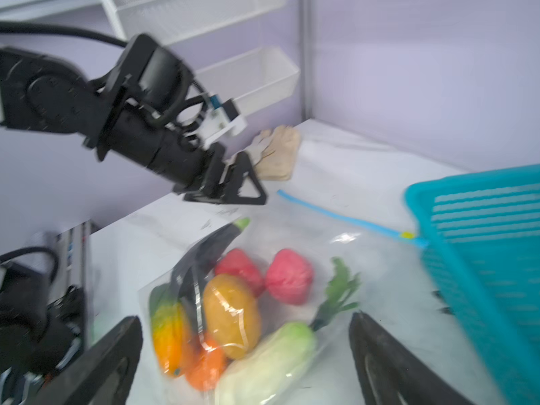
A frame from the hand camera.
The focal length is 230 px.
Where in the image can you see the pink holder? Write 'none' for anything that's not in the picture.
none
Give the pixel coordinates of a teal basket. Write 'none' for anything that's not in the picture.
[501, 245]
